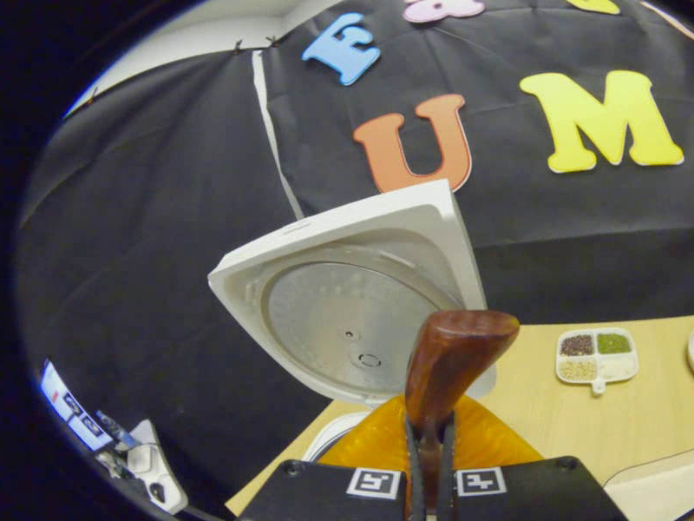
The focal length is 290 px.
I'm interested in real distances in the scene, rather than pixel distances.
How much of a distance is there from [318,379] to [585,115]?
773mm

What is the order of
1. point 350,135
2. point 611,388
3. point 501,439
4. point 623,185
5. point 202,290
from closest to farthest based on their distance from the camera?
point 501,439 < point 611,388 < point 623,185 < point 350,135 < point 202,290

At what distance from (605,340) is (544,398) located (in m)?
0.195

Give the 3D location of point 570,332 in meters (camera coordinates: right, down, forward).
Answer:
(0.455, 0.166, 0.425)

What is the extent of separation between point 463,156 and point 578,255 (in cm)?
39.0

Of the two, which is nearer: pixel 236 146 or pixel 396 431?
pixel 396 431

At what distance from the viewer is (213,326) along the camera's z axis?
3.038 ft

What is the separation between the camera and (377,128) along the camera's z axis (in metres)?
0.673

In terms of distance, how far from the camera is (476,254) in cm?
64.6

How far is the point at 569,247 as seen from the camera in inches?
19.32

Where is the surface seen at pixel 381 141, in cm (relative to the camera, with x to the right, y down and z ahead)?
(7.1, -36.1, 68.2)

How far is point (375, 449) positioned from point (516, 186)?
653mm

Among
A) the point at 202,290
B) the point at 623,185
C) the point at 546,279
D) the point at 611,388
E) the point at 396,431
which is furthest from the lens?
the point at 202,290

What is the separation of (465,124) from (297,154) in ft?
1.596

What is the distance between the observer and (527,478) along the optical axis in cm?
4.1

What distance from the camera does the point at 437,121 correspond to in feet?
1.952

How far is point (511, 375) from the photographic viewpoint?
0.415 m

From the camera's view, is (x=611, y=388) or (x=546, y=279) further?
(x=546, y=279)

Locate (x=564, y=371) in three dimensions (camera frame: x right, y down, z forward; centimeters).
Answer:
(37.1, 22.2, 34.3)

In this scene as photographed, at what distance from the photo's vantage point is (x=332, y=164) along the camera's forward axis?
30.25 inches

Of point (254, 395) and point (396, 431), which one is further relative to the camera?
point (254, 395)

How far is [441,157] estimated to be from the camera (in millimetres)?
632
